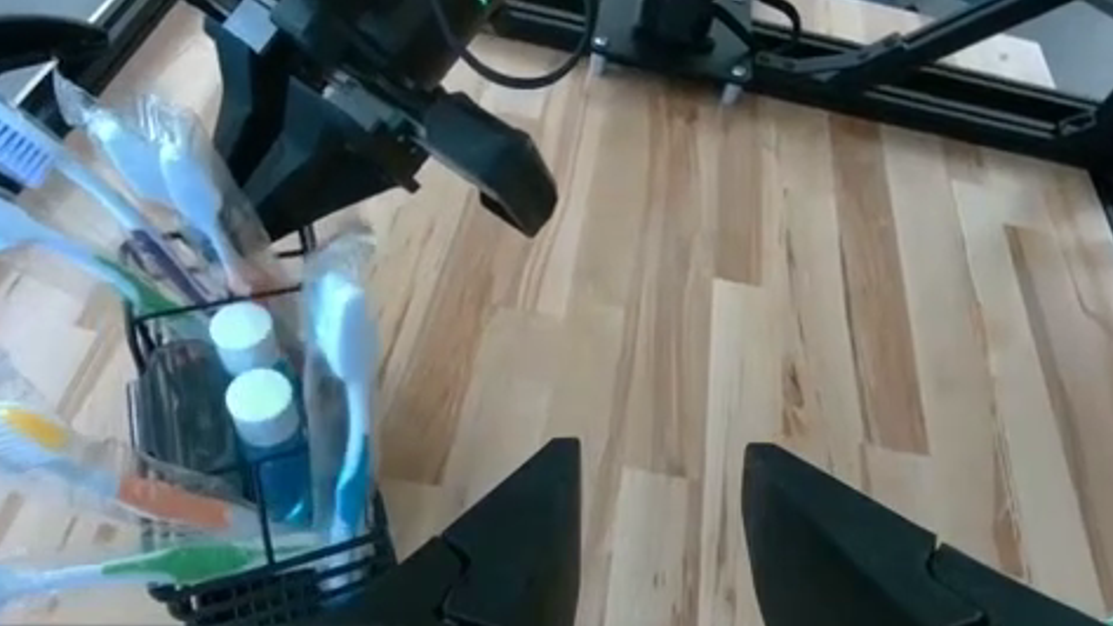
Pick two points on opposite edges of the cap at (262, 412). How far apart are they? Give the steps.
Real size ≈ 2.8 cm
Opposite edges: (262, 370), (262, 445)
Apparent size = 445 − 370 = 75 px
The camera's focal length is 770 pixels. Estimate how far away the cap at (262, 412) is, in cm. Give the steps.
Depth = focal length × real size / apparent size = 770 × 2.8 / 75 = 28.7 cm
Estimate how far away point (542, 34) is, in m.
0.588
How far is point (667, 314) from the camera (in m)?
0.461
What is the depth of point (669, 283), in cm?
47.7
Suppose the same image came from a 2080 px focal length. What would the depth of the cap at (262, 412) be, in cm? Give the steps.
Depth = focal length × real size / apparent size = 2080 × 2.8 / 75 = 77.7 cm
